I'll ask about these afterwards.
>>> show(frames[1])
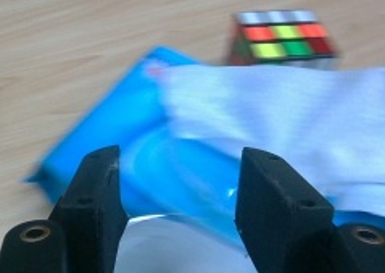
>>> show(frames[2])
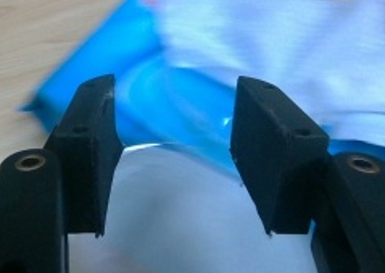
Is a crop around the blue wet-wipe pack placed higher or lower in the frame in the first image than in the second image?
lower
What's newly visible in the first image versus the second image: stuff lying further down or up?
up
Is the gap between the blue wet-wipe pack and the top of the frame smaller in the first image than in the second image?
no
